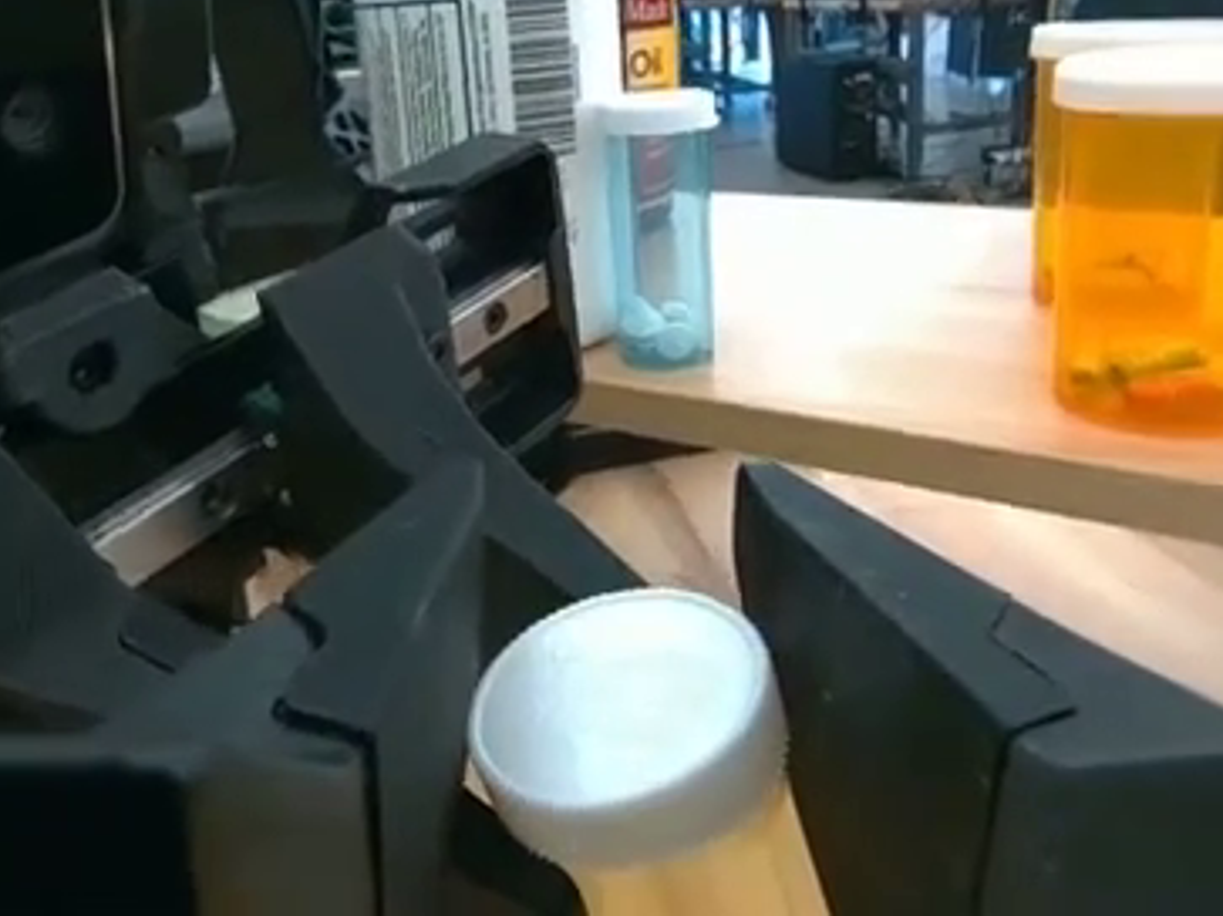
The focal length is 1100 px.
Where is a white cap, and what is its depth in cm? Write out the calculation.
Pixel: (628, 732)
Edges: (473, 764), (775, 696)
Size in pixels = √((775 - 473)² + (764 - 696)²) = 310 px
True size ≈ 2.5 cm
Distance from the camera = focal length · true size / size in pixels = 1100 · 2.5 / 310 = 8.9 cm
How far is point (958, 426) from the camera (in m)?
0.212
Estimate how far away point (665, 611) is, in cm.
9.9
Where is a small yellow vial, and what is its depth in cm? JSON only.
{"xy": [1187, 119], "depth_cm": 18.3}
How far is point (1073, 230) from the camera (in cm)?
20.5
